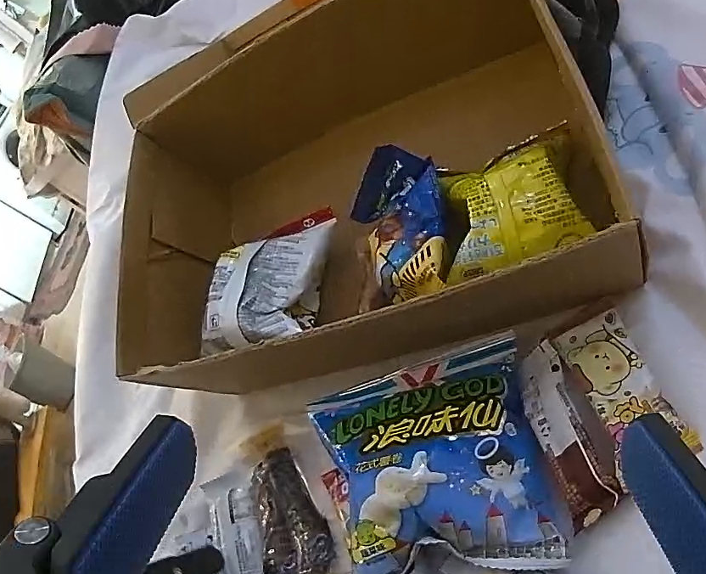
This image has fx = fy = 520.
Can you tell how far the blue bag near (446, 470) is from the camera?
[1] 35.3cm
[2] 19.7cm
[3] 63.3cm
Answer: [2]
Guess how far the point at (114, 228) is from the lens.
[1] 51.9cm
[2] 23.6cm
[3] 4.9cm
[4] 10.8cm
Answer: [1]
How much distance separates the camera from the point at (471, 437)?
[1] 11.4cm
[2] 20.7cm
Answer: [2]
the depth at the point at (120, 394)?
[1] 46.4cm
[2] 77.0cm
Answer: [1]
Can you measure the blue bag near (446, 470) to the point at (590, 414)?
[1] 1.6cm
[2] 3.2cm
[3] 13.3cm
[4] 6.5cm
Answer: [4]
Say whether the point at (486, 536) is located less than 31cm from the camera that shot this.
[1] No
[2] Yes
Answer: [2]
